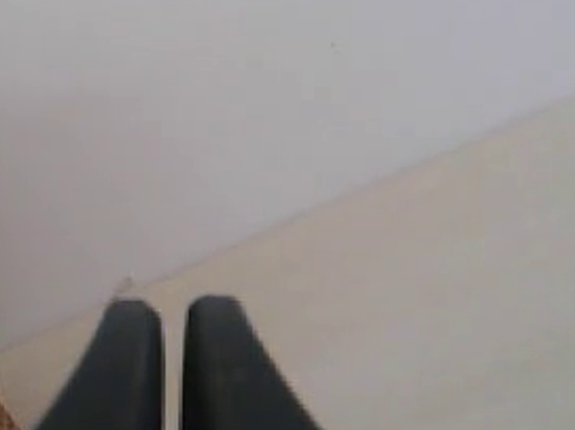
- Is pixel (145,79) more than 0.4 meters from where the picture was taken? (yes/no)
- Yes
- need distance pixel (200,280) to pixel (166,210)
A rough figure will do.
- approx 0.05 meters
- Is pixel (448,206) less than 1.3 meters away from where the picture was taken? (yes/no)
- Yes
